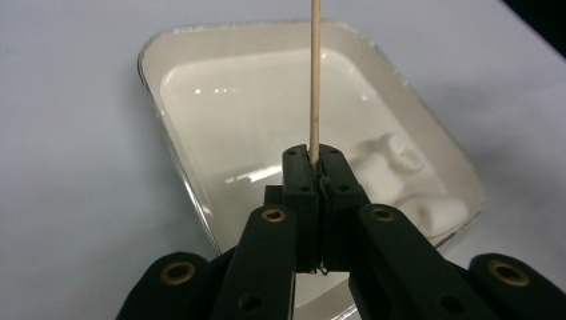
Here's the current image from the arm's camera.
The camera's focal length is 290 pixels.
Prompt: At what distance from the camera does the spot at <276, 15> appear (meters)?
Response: 0.214 m.

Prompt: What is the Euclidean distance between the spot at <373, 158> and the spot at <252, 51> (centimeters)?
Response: 9.8 cm.

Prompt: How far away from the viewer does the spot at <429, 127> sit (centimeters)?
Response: 17.7 cm.

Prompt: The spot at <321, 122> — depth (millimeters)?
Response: 170 mm.

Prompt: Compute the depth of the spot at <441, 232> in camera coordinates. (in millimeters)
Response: 135 mm.

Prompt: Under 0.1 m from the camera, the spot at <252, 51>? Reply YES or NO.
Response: NO.

